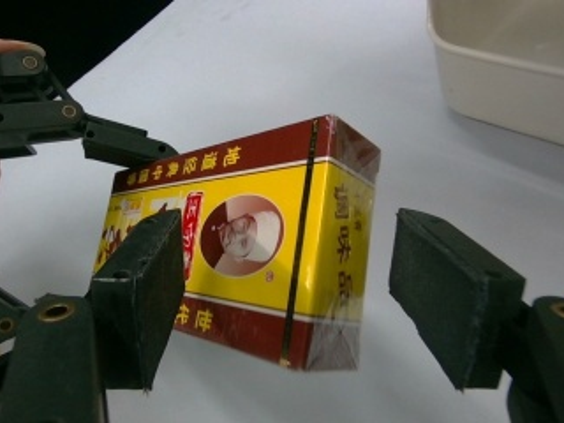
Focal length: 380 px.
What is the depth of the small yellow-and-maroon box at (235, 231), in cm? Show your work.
Real size ≈ 5.5 cm
Endpoints: (223, 343), (246, 138)
Size in the image = sqrt((246 - 223)^2 + (343 - 138)^2) = 206 px
Depth = focal length * real size / size in the image = 380 * 5.5 / 206 = 10.1 cm
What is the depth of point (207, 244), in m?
0.109
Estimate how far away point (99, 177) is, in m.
0.309
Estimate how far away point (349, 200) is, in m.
0.091
